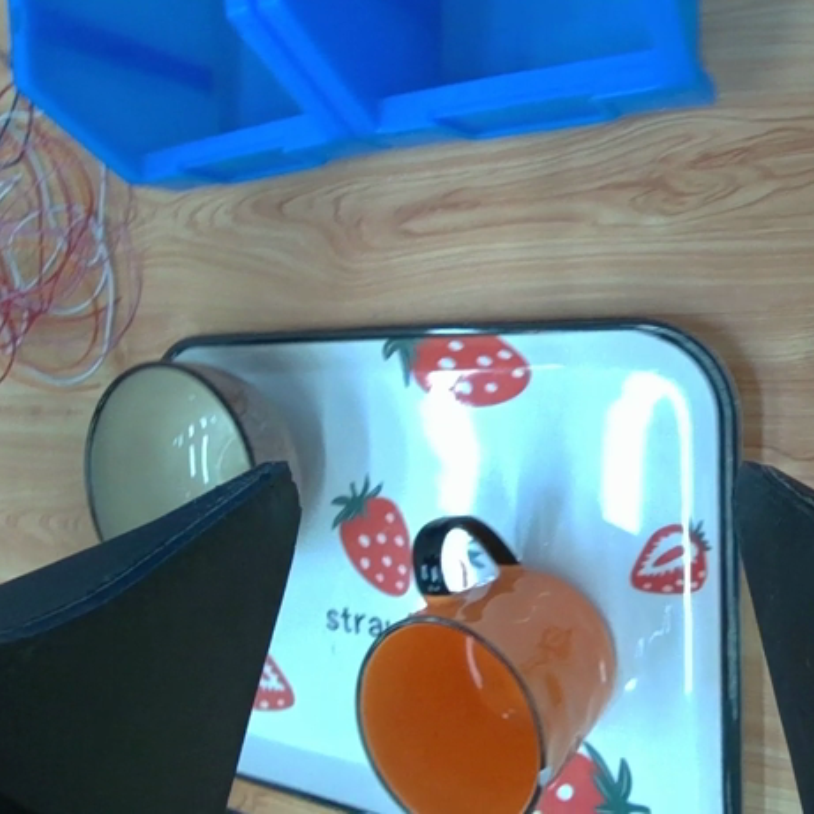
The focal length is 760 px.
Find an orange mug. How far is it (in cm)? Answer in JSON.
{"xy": [486, 724], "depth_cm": 35.6}
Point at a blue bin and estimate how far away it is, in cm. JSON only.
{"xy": [440, 53], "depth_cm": 37.1}
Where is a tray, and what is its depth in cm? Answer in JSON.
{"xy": [565, 442], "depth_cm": 35.6}
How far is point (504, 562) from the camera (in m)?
0.354
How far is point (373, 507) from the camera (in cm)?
41.1
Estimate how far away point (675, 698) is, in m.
0.339
